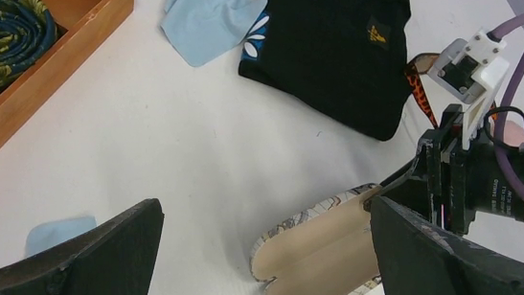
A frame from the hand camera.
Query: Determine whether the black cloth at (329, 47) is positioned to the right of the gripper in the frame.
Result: Yes
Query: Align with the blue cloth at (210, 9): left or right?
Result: Left
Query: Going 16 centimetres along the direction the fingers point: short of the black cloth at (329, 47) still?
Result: Yes
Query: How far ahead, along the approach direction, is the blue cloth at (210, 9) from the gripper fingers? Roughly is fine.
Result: 13 inches
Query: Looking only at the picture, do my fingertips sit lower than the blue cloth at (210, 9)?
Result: Yes
